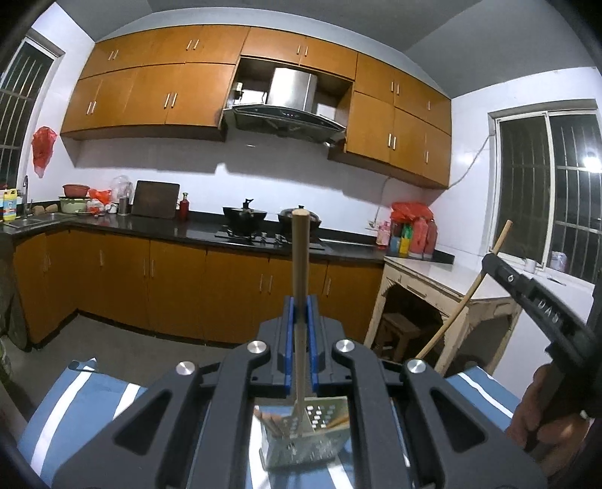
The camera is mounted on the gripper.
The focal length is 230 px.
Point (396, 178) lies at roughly 203 cm from the camera.
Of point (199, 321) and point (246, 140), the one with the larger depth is point (246, 140).
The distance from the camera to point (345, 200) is 198 cm.
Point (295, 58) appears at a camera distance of 131 cm.
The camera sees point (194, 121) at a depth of 128 cm.
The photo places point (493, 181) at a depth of 133 cm.
